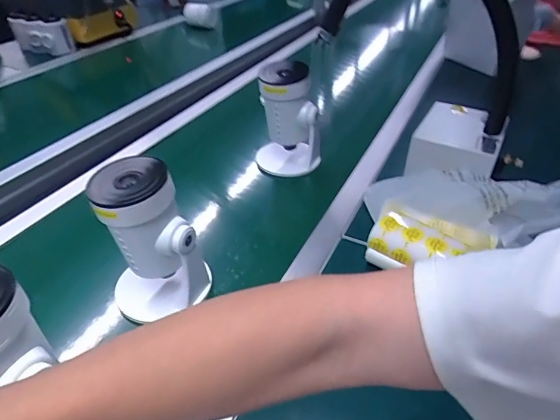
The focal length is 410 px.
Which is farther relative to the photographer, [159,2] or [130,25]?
[159,2]

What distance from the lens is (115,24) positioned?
125.0cm

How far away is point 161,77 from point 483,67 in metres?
1.501

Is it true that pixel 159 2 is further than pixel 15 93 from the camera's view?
Yes

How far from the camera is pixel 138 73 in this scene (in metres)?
1.437

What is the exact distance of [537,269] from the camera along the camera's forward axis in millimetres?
206

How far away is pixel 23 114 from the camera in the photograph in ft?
4.018

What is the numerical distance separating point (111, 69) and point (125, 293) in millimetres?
1016

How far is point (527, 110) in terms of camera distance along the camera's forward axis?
1155mm

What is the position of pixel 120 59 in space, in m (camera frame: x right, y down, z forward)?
(-0.520, -0.488, 1.347)

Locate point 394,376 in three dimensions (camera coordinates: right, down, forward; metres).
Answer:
(0.062, 0.090, 0.222)

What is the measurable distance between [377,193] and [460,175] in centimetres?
12.2

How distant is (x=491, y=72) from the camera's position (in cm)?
100.9

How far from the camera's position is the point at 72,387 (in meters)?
0.207

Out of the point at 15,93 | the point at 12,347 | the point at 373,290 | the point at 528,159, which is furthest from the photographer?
the point at 528,159

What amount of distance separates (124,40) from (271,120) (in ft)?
2.768

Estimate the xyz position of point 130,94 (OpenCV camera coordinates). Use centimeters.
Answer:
(-52.8, -40.7, 145.9)

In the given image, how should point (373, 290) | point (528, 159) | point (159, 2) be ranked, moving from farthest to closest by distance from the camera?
1. point (159, 2)
2. point (528, 159)
3. point (373, 290)

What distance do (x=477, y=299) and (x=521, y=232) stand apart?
1.324 feet

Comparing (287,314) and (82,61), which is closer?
(287,314)

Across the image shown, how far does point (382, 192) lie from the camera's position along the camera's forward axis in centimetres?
62.2

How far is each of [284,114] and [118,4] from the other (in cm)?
83.3

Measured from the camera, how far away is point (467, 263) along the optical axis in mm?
226
